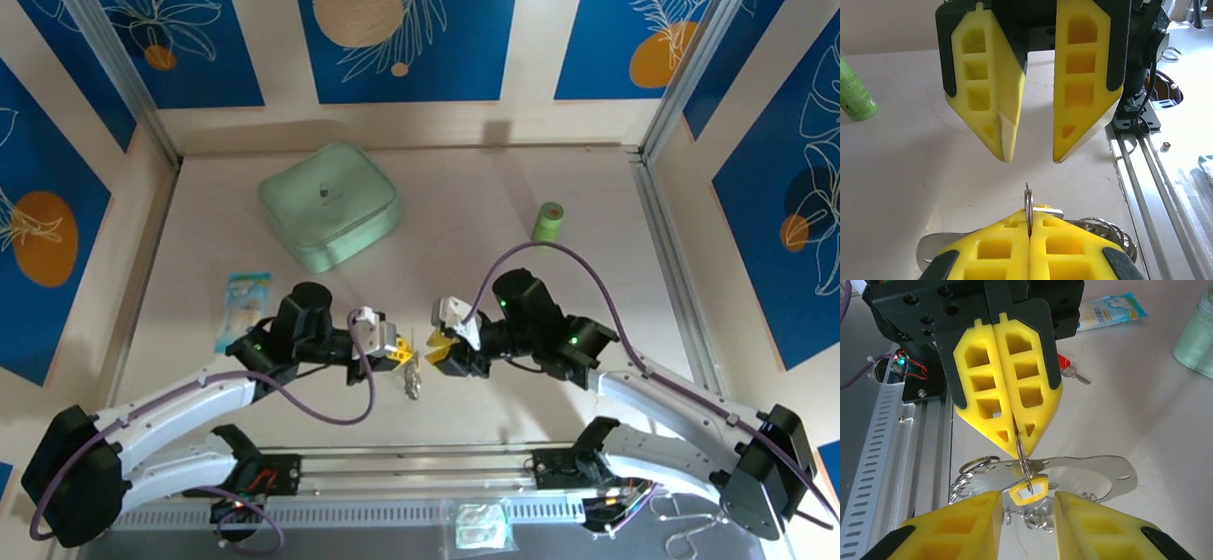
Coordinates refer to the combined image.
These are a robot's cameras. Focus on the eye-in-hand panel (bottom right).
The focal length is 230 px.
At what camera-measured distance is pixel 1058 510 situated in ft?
0.271

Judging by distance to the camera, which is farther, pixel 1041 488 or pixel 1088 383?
pixel 1088 383

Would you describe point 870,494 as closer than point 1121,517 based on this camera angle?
No

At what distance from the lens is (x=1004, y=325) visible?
0.325 feet

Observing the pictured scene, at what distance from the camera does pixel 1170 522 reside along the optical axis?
241 millimetres

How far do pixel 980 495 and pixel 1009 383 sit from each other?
49mm

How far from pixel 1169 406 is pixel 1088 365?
0.133 meters

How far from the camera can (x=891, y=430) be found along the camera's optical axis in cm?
34.0

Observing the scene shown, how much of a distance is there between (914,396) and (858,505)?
0.550 feet

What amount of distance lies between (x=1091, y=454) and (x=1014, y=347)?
22.0 cm

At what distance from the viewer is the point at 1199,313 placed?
1.005 feet

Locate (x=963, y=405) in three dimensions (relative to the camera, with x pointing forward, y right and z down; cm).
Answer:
(10.5, -2.8, -0.7)

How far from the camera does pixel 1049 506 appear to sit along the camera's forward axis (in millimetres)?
257

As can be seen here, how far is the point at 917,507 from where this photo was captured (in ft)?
0.905

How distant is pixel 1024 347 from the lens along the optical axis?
0.106 meters

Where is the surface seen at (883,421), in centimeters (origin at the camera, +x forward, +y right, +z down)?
(35.2, -22.0, 0.1)

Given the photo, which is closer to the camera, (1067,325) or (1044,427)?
(1044,427)
